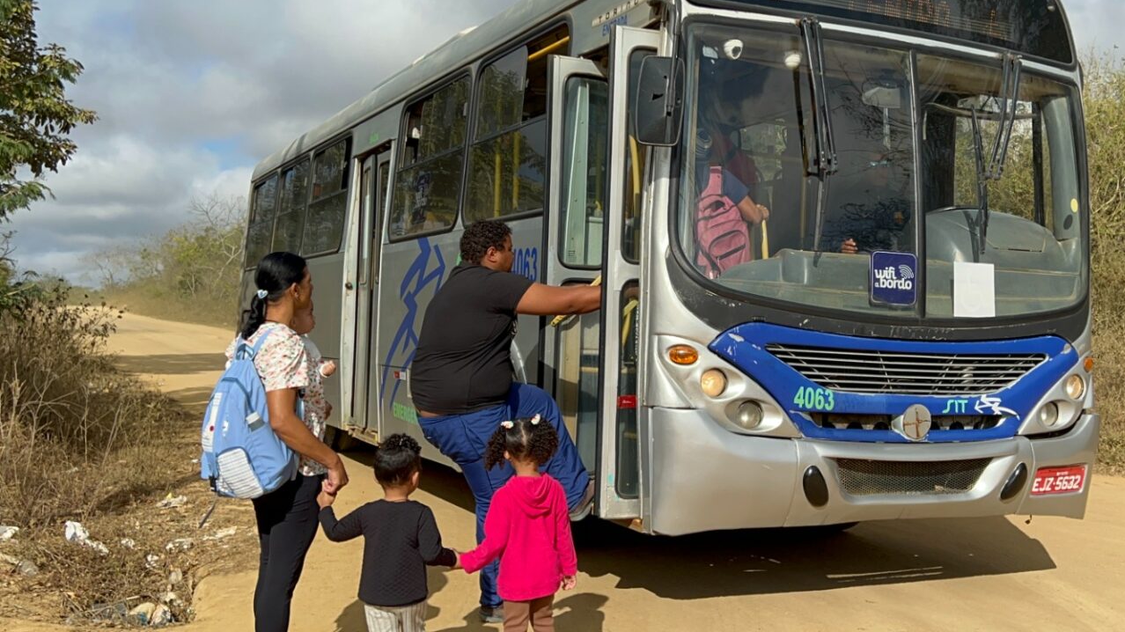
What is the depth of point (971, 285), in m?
5.551
